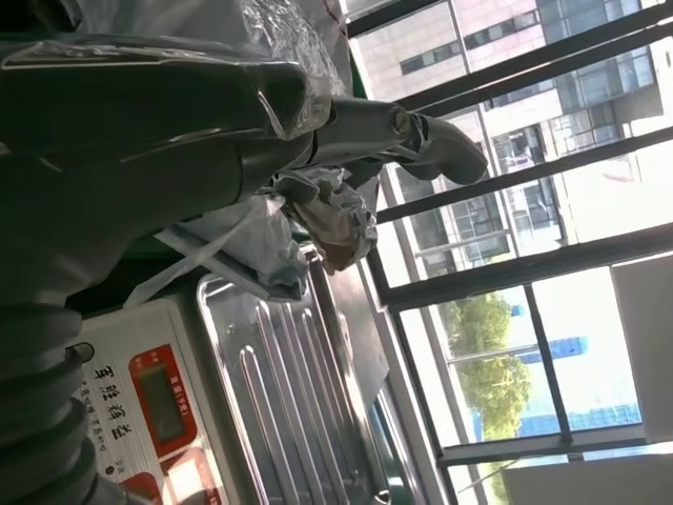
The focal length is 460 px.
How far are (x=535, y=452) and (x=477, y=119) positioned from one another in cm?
205.6

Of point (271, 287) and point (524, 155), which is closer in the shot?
point (271, 287)

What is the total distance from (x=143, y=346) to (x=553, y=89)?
2576 mm

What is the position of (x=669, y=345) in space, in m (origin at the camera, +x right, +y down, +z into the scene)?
(1.654, 0.463, 2.160)

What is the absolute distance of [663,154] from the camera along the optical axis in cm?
209.3

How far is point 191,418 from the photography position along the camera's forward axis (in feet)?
0.980

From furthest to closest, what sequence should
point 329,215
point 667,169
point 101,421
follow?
point 667,169
point 329,215
point 101,421

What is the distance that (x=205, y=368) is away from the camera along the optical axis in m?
0.317

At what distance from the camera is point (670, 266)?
2100mm

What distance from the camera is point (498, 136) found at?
2.506 metres

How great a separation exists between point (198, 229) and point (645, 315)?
255.3cm

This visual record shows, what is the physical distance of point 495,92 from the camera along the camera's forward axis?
247.5 centimetres

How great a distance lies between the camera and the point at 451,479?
3.051 m

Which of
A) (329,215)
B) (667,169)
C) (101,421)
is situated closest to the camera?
(101,421)

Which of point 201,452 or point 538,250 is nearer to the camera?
point 201,452

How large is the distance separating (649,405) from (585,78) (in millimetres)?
1716

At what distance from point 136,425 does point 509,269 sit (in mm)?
2560

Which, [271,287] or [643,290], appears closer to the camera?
[271,287]

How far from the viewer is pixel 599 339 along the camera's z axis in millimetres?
2477

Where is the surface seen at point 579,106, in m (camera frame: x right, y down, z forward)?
(1.254, -0.750, 2.278)

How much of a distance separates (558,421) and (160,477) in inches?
116.30

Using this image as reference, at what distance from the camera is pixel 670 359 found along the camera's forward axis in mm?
2166

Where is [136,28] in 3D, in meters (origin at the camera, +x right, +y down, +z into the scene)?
(-0.097, -0.109, 0.226)
